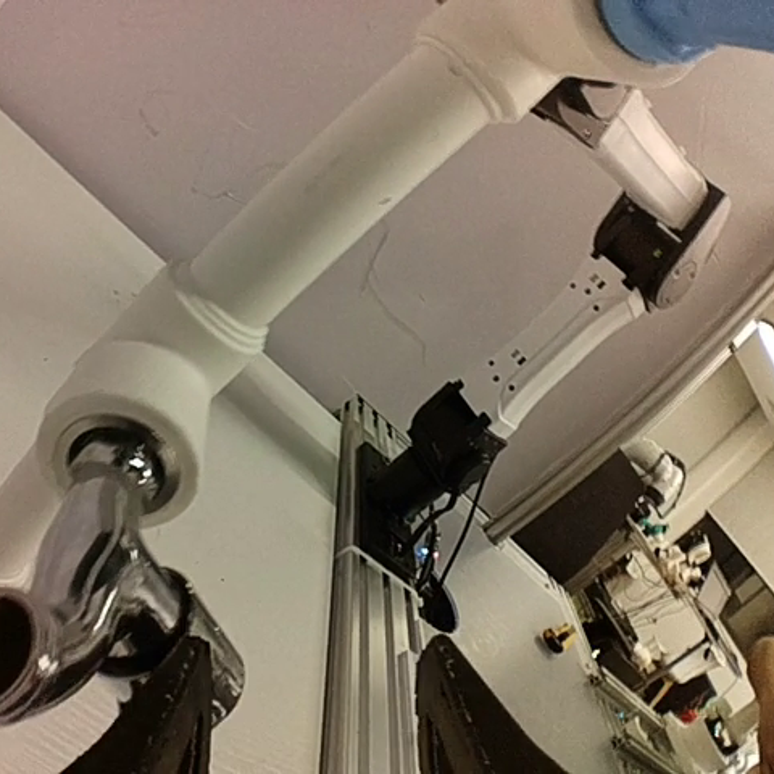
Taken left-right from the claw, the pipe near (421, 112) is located 2.2cm to the right.
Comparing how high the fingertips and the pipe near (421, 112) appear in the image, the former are lower.
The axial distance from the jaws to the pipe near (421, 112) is 6.2cm.
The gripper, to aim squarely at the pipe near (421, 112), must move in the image up.
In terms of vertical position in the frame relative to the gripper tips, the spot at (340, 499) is further up.
